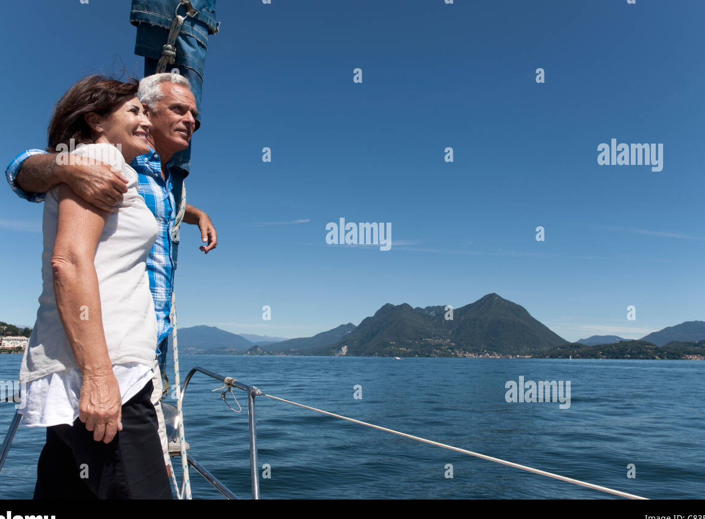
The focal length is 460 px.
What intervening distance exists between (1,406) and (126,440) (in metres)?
22.5

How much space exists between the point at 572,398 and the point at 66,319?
36379 millimetres

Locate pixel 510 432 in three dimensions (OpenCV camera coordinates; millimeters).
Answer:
(6461, 7052, 18436)

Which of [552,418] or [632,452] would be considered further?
[552,418]

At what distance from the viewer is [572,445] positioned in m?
15.3

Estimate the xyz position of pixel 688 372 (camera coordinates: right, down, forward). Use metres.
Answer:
(53.79, 18.12, 71.95)

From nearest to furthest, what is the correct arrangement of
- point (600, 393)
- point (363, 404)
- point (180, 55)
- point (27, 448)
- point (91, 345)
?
point (91, 345) < point (180, 55) < point (27, 448) < point (363, 404) < point (600, 393)

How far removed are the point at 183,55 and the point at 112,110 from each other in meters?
1.52

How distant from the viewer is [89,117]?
1323 mm

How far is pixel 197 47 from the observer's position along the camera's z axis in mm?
2722

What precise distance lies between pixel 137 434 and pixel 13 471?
1022cm

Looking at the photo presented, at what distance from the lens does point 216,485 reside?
318cm

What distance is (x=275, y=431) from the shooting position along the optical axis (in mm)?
14132

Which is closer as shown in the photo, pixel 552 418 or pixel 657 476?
pixel 657 476

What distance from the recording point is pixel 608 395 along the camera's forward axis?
33.4m

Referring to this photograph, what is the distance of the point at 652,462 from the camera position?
1292 centimetres

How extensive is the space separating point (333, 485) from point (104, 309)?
9198mm

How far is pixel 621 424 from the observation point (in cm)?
1964

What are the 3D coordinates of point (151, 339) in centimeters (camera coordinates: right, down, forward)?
(-56, 22, 127)

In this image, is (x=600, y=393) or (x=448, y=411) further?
(x=600, y=393)

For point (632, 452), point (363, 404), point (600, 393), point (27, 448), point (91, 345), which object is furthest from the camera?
point (600, 393)

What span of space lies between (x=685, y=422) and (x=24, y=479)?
2597 centimetres

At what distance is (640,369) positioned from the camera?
78.3 meters
